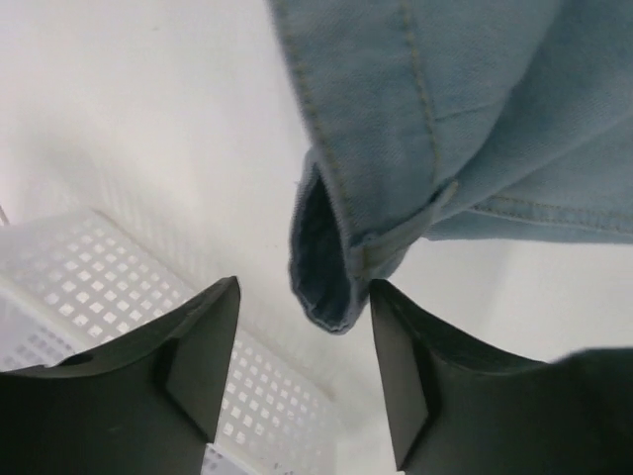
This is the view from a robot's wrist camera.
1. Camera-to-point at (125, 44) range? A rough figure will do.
Close to 9 inches.
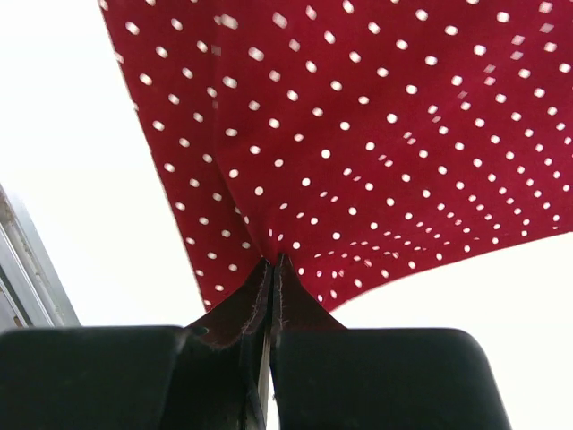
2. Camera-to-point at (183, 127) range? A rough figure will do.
Close to 5 inches.
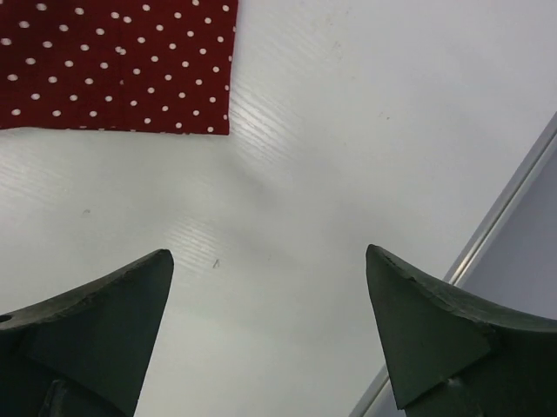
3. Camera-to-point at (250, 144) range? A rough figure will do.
Close to 9 inches.
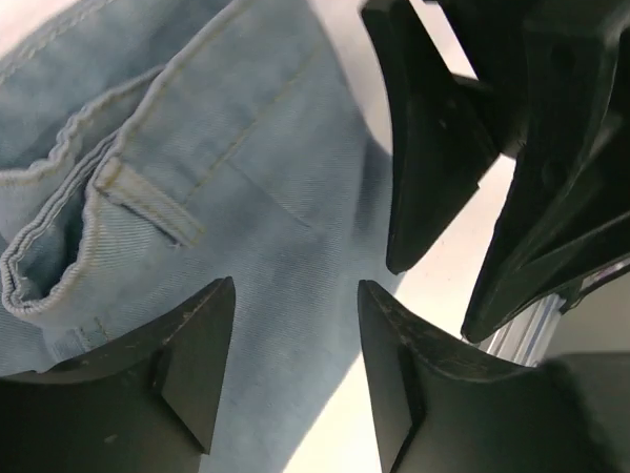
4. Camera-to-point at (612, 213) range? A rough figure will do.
Close to 5 inches.
